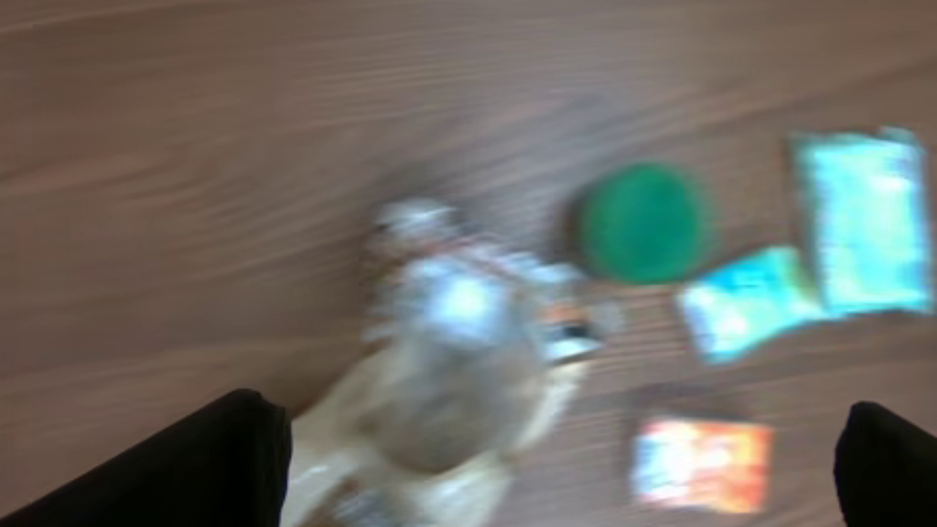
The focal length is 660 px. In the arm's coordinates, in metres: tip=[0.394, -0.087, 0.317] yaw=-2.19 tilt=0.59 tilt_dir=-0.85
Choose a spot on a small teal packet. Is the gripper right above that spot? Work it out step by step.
Small teal packet: pixel (750, 300)
Where the gripper would land: (476, 315)
Gap right in the image ≈ 0.168 m
Gap up in the image ≈ 0.008 m
Image right, in the arm's axes = (cos(yaw), sin(yaw)) = (cos(-2.19), sin(-2.19)) = (-0.580, -0.814)
Image up, in the arm's axes = (-sin(yaw), cos(yaw)) = (0.814, -0.580)
Move = gap right × image right + gap up × image up = 0.168 × (-0.580, -0.814) + 0.008 × (0.814, -0.580) = (-0.091, -0.141) m
Target = tip + move = (0.394, -0.087) + (-0.091, -0.141) = (0.303, -0.228) m
Length of the move = √((-0.091)² + (-0.141)²) = 0.168 m
Lined up (within 0.02 m)? 0.168 ≥ 0.02, so no
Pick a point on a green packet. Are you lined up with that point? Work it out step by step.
Green packet: pixel (860, 171)
Where the gripper would land: (476, 315)
Gap right in the image ≈ 0.251 m
Gap up in the image ≈ 0.093 m
Image right, in the arm's axes = (cos(yaw), sin(yaw)) = (cos(-2.19), sin(-2.19)) = (-0.580, -0.814)
Image up, in the arm's axes = (-sin(yaw), cos(yaw)) = (0.814, -0.580)
Move = gap right × image right + gap up × image up = 0.251 × (-0.580, -0.814) + 0.093 × (0.814, -0.580) = (-0.070, -0.258) m
Target = tip + move = (0.394, -0.087) + (-0.070, -0.258) = (0.324, -0.345) m
Length of the move = √((-0.070)² + (-0.258)²) = 0.267 m
Lined up (within 0.02 m)? 0.267 ≥ 0.02, so no
